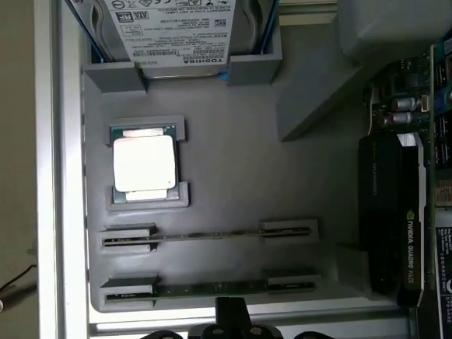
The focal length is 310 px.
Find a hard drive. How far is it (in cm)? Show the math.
Location: (172, 38)
Edge pixels: (91, 39), (261, 39)
Size in pixels = 261 - 91 = 170 px
Physical size: about 9.9 cm
Distance = focal length * physical size / size in pixels = 310 * 9.9 / 170 = 18.1 cm
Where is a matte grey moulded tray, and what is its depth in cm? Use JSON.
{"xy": [247, 179], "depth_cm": 22.3}
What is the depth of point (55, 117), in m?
0.236
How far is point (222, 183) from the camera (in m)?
0.223
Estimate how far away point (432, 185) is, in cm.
14.6
